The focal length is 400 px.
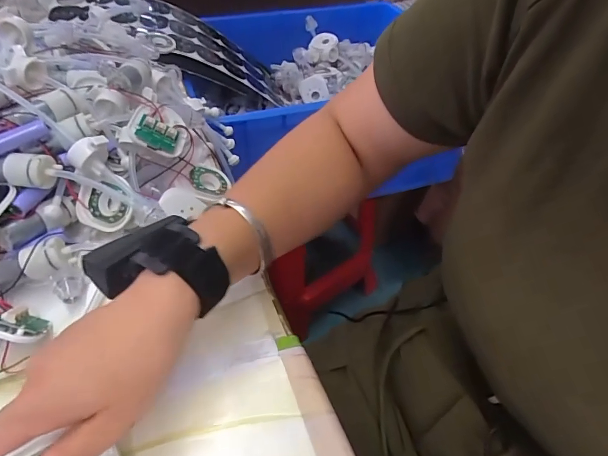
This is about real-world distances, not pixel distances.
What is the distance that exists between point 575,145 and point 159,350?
0.226 metres

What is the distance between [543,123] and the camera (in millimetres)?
193

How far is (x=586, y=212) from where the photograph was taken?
18.9 centimetres

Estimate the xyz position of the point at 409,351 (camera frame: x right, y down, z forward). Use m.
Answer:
(0.095, 0.113, 0.366)

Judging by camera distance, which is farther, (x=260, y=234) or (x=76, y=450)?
(x=260, y=234)

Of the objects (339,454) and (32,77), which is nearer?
(339,454)

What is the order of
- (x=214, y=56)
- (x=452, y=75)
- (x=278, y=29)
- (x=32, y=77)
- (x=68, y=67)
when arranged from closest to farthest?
(x=452, y=75)
(x=32, y=77)
(x=68, y=67)
(x=214, y=56)
(x=278, y=29)

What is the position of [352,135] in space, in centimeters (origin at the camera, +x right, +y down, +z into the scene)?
(3.4, -6.7, 29.0)

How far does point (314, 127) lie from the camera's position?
31.0cm

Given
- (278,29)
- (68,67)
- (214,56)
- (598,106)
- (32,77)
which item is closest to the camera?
(598,106)

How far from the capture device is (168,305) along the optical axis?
21.6 cm

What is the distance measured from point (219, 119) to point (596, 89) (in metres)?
0.456

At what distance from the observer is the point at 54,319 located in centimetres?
30.1

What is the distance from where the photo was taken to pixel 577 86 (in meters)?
0.179

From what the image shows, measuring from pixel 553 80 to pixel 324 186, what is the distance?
146mm

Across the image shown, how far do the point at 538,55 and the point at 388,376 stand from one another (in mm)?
289

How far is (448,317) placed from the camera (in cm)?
36.2

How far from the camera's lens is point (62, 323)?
300 mm

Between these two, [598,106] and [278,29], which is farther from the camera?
[278,29]

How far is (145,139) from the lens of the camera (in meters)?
0.339

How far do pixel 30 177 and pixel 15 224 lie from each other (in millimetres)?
39

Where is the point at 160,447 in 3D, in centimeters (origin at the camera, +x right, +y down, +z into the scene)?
(-8.8, 13.4, 23.7)

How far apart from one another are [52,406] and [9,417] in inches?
0.69
